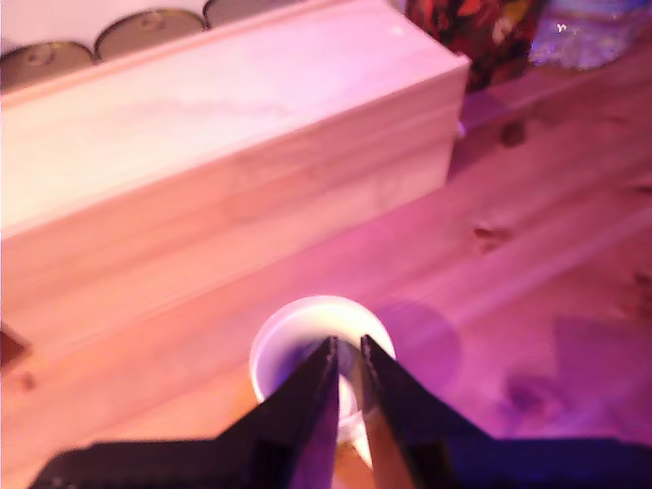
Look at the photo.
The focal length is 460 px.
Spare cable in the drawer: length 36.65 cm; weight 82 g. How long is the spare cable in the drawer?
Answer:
36.65 cm
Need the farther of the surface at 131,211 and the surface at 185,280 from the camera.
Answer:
the surface at 185,280
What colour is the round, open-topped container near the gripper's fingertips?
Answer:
It looks white.
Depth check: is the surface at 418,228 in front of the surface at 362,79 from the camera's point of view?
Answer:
no
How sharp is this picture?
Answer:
Rather blurry and soft.
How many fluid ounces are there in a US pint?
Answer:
There are 16 US fluid ounces in a US pint.
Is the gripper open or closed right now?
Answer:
The gripper looks nearly closed, with only a small gap between its fingertips.
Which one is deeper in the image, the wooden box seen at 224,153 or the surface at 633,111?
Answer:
the surface at 633,111
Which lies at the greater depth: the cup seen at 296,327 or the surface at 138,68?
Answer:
the surface at 138,68
